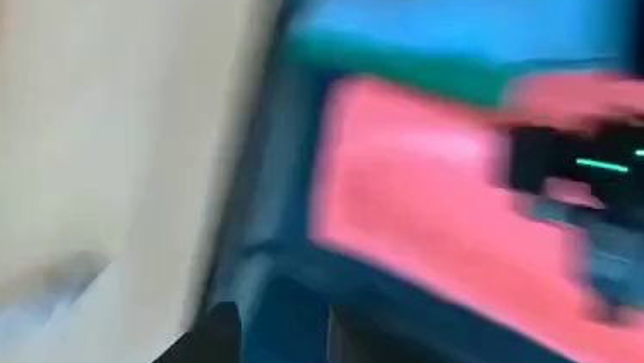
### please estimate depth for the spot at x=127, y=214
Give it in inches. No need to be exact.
roughly 8 in

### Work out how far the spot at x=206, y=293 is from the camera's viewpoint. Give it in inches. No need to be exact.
roughly 11 in

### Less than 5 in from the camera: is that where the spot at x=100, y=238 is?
no

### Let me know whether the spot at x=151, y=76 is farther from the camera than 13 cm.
yes

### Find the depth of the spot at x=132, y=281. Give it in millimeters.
roughly 217 mm

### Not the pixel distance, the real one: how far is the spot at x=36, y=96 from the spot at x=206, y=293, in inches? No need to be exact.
roughly 6 in

